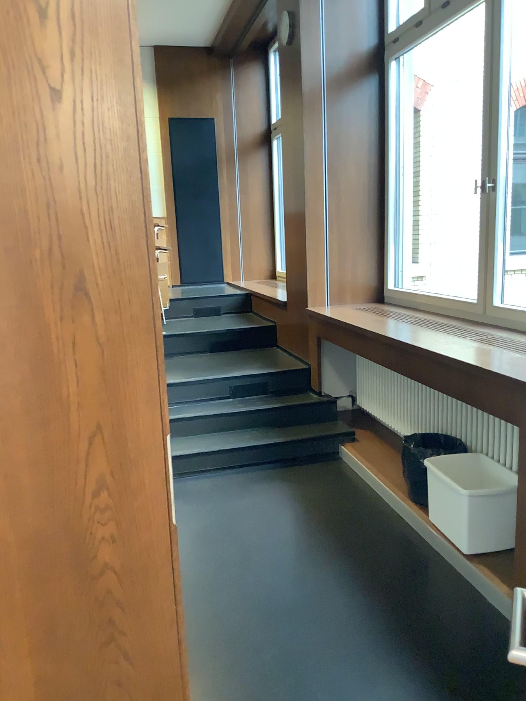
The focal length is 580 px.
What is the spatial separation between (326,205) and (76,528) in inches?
140

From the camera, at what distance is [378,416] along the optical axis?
169 inches

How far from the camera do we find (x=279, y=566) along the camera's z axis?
269 centimetres

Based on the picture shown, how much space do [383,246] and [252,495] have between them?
2198 millimetres

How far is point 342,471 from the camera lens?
3.78 metres

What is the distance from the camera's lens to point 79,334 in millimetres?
1191

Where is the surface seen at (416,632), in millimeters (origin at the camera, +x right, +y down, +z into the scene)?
(588, 1102, 2217)

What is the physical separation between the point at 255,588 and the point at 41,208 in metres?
1.96

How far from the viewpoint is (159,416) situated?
1286 mm

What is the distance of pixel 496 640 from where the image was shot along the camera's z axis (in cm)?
216

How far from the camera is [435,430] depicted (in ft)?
11.1

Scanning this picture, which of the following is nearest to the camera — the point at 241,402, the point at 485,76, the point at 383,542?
the point at 383,542

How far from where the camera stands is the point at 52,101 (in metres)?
1.11

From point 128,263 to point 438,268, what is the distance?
4014mm

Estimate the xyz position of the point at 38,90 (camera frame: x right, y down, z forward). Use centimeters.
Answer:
(-42, -48, 110)

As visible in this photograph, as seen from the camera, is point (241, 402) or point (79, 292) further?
point (241, 402)

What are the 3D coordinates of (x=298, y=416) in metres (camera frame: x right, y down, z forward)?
(0.26, 0.53, 4.20)

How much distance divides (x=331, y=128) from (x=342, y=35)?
0.64 metres

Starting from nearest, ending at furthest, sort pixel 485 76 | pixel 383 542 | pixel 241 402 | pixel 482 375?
pixel 482 375 < pixel 383 542 < pixel 485 76 < pixel 241 402

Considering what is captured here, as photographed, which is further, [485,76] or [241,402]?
[241,402]

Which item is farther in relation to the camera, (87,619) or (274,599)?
(274,599)

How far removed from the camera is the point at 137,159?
1144mm

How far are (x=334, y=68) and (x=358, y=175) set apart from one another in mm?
774
